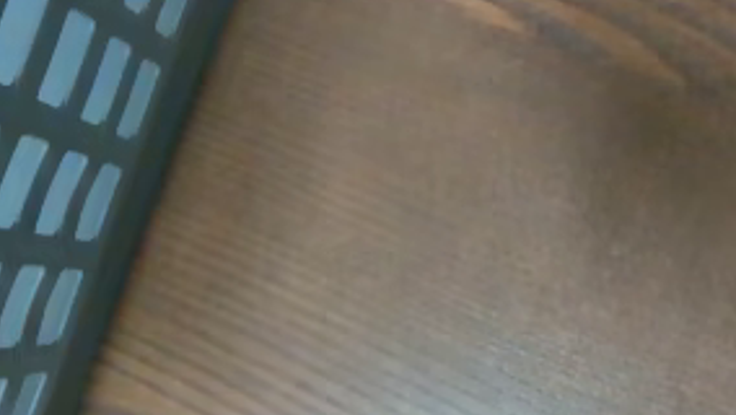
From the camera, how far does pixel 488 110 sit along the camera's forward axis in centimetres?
31.5

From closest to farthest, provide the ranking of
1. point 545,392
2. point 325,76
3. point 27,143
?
point 27,143 → point 545,392 → point 325,76

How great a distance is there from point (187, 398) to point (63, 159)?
11.1 cm

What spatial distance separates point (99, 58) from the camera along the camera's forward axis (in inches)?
10.35

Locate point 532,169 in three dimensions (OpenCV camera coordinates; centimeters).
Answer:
(6.1, -1.4, 30.7)

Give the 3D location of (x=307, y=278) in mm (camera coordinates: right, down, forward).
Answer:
(-22, 27, 324)

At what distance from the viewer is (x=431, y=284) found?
0.310m

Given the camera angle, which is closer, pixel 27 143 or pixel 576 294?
pixel 27 143

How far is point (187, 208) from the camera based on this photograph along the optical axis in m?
0.342

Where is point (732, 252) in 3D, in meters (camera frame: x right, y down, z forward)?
(0.128, 0.015, 0.282)

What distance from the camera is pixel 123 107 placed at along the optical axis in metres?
0.286

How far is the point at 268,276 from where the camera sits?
1.078ft

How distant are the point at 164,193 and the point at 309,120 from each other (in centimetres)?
6.4

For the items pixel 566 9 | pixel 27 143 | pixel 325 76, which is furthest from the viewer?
pixel 325 76

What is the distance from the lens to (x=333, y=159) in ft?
1.079

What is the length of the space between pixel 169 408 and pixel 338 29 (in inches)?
6.24

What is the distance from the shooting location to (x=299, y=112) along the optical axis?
33.6 cm

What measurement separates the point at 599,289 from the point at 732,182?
0.060 metres

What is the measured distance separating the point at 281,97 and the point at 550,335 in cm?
13.8

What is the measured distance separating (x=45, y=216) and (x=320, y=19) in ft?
0.430

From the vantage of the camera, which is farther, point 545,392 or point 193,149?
point 193,149

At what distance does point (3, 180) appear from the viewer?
0.239m

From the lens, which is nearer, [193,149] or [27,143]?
[27,143]
